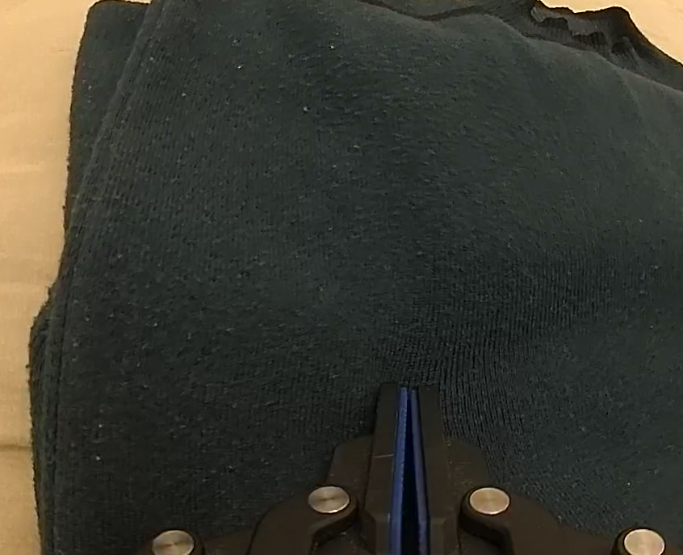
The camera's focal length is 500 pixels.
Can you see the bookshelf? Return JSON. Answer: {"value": false}
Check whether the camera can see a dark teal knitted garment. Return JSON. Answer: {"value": true}
